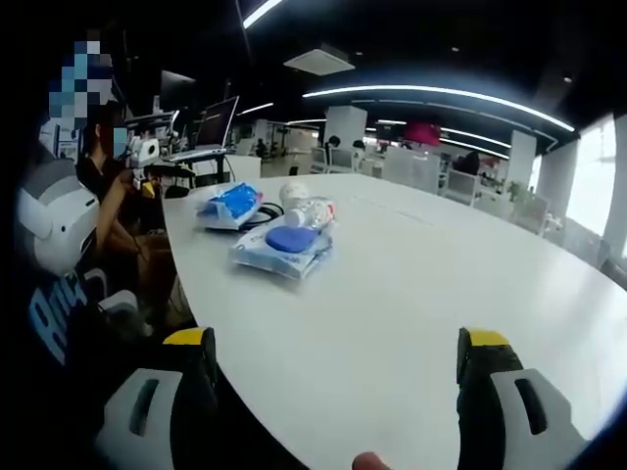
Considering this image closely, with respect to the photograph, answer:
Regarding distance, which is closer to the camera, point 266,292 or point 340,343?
point 340,343

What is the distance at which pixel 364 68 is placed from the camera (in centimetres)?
280.8

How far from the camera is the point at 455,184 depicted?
2318 millimetres

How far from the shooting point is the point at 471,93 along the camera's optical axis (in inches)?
93.48

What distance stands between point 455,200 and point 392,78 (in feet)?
8.848

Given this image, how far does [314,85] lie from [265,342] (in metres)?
5.206

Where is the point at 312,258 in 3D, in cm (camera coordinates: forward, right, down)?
(27.4, -2.8, 2.5)

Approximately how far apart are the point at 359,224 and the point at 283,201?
18.3 centimetres

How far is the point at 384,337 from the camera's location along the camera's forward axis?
19.3cm

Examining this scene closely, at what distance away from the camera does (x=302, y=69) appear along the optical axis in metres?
2.836

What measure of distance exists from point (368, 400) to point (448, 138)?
5.360m

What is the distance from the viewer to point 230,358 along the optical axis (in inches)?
5.74

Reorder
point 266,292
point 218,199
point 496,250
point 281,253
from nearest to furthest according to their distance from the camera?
point 266,292 < point 281,253 < point 218,199 < point 496,250

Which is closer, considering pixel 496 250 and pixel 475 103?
pixel 496 250

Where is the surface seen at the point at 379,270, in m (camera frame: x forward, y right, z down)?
(0.310, 0.071, 0.049)

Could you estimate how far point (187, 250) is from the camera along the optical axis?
0.947ft

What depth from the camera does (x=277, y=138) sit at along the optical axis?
4810mm

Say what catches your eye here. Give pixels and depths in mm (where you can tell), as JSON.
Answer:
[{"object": "round blue lid", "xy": [282, 246], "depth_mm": 290}, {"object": "dark cable", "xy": [265, 210]}, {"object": "seated person", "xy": [120, 215]}, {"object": "large white oval table", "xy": [420, 294], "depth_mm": 263}, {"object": "blue-printed packet", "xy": [230, 204], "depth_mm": 347}]
